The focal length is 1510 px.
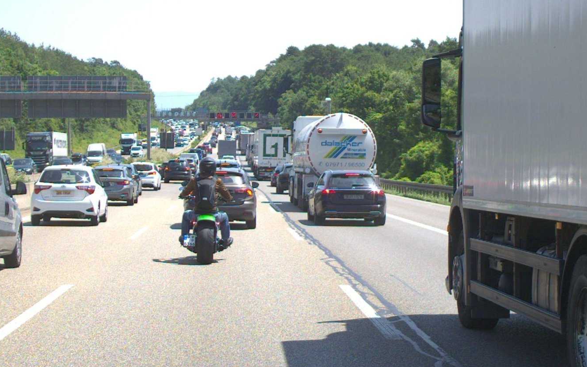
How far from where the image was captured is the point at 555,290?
10528mm

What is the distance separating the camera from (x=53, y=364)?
11424 mm

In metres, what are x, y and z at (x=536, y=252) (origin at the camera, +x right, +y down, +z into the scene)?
(1.79, 0.50, 11.17)

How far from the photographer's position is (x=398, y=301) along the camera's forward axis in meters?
17.1

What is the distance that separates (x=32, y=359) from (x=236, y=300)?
5424 mm

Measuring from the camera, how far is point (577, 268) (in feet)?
32.2

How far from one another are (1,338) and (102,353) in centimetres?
132

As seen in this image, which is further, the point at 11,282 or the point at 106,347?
the point at 11,282

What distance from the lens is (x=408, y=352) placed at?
40.9 feet

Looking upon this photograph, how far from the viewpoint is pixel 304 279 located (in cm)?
2017

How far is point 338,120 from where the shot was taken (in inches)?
2009

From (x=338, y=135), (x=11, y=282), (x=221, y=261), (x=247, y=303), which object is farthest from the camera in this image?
(x=338, y=135)

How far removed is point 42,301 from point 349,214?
23872 millimetres

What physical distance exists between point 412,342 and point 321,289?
5569 mm

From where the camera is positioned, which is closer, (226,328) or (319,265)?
(226,328)

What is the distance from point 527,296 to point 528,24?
2.34m

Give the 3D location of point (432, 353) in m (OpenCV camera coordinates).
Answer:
(1.15, 1.39, 12.50)

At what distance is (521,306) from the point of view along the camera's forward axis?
38.6ft

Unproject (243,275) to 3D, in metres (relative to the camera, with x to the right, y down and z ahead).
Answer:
(-0.67, 1.25, 20.54)

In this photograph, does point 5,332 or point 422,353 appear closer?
point 422,353

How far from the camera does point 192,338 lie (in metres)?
13.2

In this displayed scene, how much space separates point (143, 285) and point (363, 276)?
3.46m

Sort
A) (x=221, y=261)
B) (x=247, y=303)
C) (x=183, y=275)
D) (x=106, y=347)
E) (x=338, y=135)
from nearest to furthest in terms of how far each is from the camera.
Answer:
(x=106, y=347)
(x=247, y=303)
(x=183, y=275)
(x=221, y=261)
(x=338, y=135)
